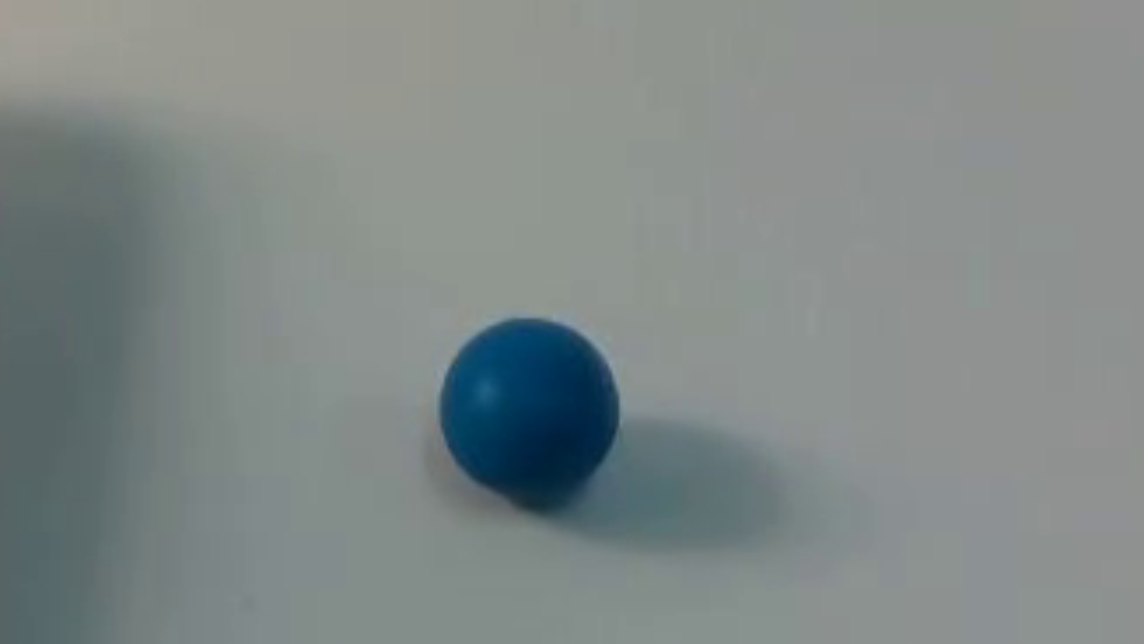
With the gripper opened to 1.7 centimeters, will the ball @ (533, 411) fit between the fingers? no
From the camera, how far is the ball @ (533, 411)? Approximately 48.1 centimeters.
